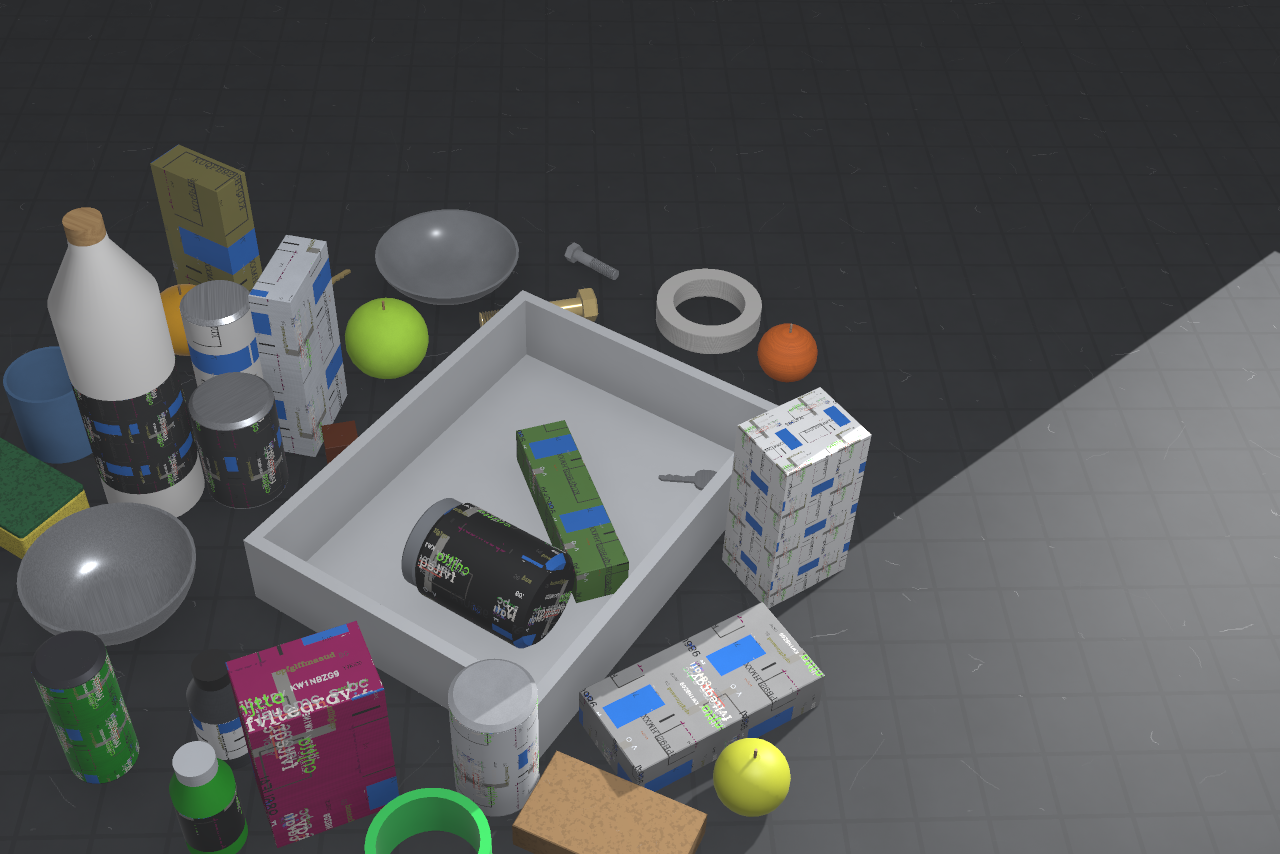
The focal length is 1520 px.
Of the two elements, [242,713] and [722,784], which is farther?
[722,784]

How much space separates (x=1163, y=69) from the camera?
2.007 m

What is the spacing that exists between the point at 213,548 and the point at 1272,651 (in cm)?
93.9

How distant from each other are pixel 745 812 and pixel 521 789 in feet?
0.566

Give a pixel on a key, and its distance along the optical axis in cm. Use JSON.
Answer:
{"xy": [696, 479], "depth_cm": 143.9}

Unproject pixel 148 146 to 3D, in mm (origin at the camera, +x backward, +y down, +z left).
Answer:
(-1801, -332, 581)

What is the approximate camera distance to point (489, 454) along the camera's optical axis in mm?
1458

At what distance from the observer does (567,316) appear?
4.905 ft

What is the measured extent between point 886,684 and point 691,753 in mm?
195

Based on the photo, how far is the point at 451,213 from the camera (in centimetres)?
167.2

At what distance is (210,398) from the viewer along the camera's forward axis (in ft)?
4.414

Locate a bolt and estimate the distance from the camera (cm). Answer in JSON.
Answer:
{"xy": [589, 261], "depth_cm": 165.6}

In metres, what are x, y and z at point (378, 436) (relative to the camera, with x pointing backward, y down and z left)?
(-1.374, 0.009, 0.236)

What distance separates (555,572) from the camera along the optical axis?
1259 millimetres

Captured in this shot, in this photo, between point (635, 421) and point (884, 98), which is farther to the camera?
point (884, 98)

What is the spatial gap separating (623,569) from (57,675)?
18.35 inches

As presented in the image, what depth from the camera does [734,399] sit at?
56.18 inches

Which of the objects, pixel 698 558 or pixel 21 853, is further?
pixel 698 558

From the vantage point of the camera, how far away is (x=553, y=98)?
190.5 centimetres
